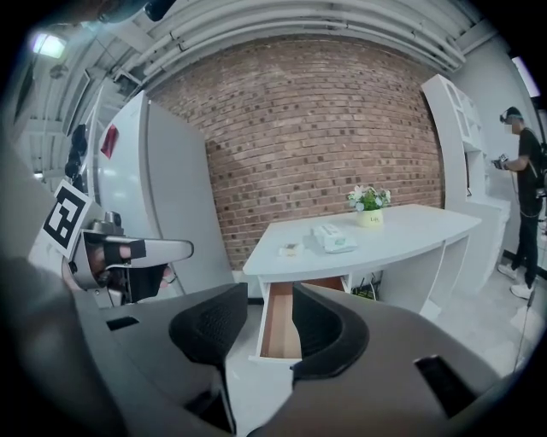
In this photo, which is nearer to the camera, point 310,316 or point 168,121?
point 310,316

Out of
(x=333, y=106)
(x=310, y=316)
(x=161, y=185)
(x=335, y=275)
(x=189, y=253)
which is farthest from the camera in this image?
(x=333, y=106)

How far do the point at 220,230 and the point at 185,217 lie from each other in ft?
1.408

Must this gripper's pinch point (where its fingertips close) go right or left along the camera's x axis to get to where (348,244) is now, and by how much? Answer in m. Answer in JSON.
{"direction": "right", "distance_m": 0.227}

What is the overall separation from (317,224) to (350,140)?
0.658m

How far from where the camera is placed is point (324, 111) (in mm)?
725

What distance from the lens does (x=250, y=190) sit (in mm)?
898

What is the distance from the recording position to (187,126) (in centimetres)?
59.1

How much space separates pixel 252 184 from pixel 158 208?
60.0 cm

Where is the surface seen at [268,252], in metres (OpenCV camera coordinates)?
(-0.015, 0.124, 0.467)

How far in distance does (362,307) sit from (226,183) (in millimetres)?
985

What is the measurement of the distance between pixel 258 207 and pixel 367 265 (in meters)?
0.749

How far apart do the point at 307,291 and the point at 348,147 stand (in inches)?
39.74

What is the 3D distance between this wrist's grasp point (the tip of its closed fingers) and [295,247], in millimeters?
322

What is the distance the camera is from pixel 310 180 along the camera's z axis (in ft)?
2.766

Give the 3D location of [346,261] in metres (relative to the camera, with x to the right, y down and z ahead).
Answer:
(0.201, 0.118, 0.316)

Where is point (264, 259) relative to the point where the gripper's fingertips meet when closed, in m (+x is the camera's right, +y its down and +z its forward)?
(-0.021, 0.083, 0.314)

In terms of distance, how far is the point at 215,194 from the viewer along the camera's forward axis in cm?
92.7

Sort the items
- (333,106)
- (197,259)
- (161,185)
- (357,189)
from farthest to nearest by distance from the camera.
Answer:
(333,106) > (197,259) > (357,189) > (161,185)

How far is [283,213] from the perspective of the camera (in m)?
0.910

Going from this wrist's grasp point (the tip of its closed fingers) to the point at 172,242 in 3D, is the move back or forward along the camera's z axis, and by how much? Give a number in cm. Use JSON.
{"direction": "forward", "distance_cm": 2.4}

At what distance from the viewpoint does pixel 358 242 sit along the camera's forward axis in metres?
0.400

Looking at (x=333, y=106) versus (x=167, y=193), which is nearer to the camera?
(x=167, y=193)

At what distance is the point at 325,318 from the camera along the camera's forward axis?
0.210 feet

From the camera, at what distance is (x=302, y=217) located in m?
0.899

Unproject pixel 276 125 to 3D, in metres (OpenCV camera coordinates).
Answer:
(0.025, -0.644, 0.784)

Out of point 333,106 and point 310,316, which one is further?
point 333,106
